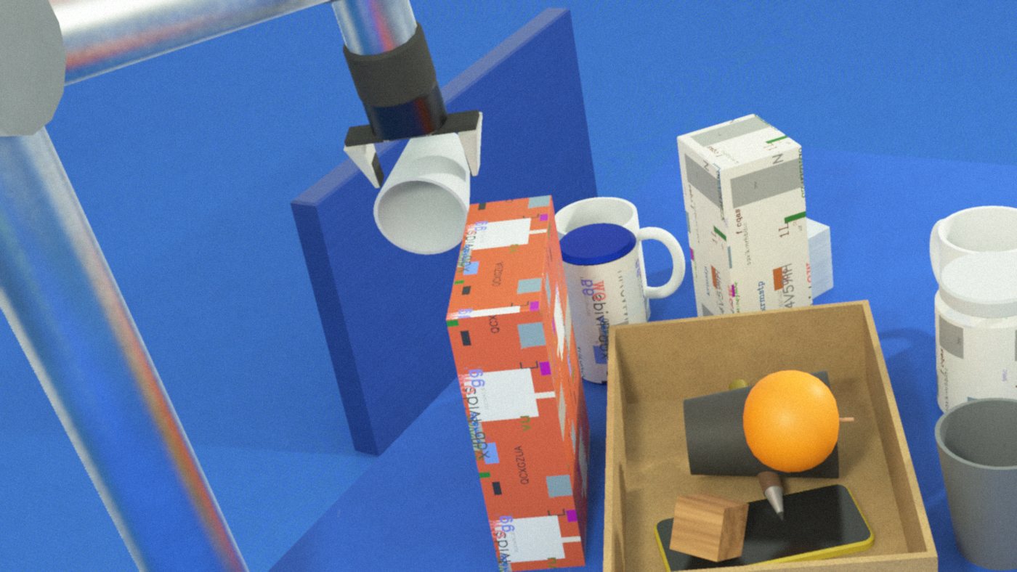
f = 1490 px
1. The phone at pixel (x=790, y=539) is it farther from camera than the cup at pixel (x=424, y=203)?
no
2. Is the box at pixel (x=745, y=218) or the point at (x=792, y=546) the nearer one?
point at (x=792, y=546)
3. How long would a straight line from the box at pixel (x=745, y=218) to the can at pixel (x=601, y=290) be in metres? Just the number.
0.13
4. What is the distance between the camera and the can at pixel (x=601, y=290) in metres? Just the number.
1.18
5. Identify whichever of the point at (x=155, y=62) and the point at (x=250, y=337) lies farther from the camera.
point at (x=155, y=62)
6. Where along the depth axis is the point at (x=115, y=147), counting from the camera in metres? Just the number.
4.07
